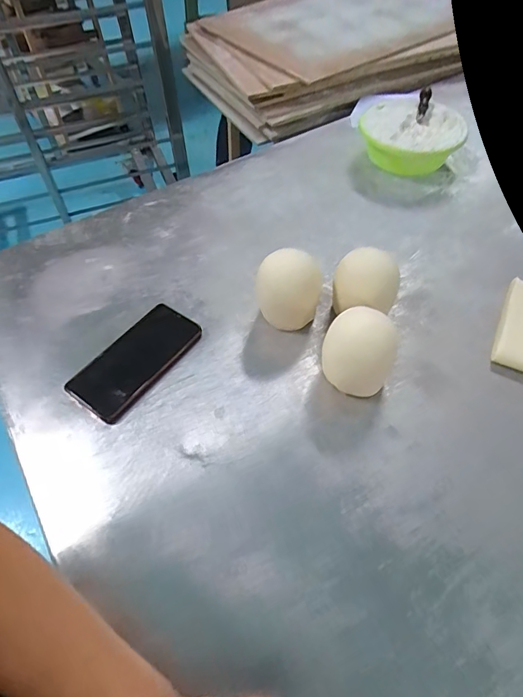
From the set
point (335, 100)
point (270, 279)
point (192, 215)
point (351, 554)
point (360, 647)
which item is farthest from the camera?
point (335, 100)

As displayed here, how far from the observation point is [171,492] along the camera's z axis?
427 millimetres

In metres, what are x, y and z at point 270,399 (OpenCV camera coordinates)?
(0.010, 0.058, 0.490)

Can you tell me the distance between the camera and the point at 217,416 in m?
0.48

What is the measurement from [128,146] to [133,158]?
0.225 feet

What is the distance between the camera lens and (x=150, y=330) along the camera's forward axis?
54.4 centimetres

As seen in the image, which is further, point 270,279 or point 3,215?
point 3,215

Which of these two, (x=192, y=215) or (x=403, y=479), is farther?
(x=192, y=215)

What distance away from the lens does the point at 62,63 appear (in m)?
1.65

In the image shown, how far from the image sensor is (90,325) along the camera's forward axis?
0.55 m

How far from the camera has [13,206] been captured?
1511 millimetres

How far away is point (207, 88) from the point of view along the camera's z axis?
1.12 metres

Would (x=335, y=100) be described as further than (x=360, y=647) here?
Yes

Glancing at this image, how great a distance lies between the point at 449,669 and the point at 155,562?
25.4cm

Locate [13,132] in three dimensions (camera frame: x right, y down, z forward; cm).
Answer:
(-92.5, -80.6, 162.5)

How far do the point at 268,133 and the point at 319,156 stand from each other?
0.17 m

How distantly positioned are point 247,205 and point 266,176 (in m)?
0.09

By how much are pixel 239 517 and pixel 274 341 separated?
0.691 feet

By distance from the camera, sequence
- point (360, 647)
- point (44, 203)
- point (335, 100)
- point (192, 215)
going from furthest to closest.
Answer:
point (44, 203) > point (335, 100) > point (192, 215) > point (360, 647)

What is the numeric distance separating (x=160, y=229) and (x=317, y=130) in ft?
1.24

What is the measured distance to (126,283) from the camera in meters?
0.59

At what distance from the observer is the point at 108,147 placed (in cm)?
191.0

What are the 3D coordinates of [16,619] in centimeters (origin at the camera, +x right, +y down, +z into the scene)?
(-14.5, 16.1, 25.8)
